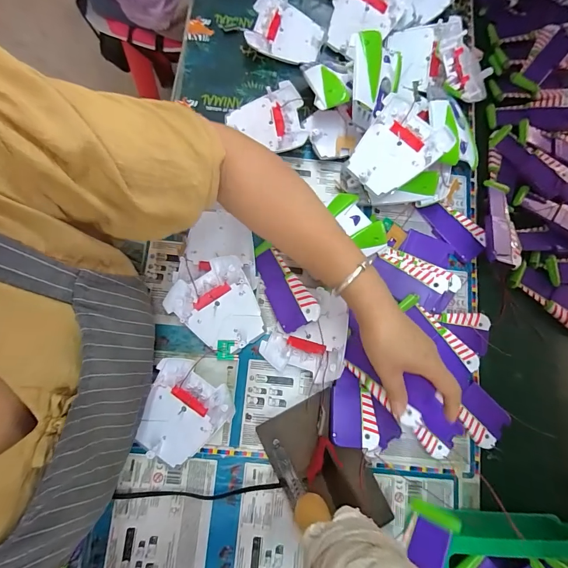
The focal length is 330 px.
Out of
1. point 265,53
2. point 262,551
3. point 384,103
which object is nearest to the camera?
point 262,551

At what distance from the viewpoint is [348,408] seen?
0.387 metres

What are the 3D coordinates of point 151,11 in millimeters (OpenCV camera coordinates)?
(-269, -555, 677)

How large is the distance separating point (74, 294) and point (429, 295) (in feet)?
1.206

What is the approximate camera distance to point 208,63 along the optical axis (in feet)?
1.613

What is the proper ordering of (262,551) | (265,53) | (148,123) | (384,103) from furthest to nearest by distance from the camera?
1. (265,53)
2. (384,103)
3. (262,551)
4. (148,123)

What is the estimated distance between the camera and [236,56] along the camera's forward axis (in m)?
0.493

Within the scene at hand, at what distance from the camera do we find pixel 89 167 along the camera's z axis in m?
0.213

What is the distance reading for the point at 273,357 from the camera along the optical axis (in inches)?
16.10

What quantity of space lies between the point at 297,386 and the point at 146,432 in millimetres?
184

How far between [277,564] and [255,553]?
0.091 ft

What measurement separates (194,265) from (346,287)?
207 millimetres

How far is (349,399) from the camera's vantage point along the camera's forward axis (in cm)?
39.2

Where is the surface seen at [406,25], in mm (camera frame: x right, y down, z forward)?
(178, -374, 482)

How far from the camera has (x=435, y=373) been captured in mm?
311

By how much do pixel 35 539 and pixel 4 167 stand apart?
0.816ft

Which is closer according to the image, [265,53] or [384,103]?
[384,103]

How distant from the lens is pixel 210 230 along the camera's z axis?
1.395 feet

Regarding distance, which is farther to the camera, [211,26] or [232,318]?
[211,26]

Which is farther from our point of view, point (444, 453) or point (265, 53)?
point (265, 53)

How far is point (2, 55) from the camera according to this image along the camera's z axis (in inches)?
6.93

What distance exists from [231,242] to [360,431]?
0.273 m

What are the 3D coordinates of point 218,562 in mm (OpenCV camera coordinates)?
(-73, 311, 371)
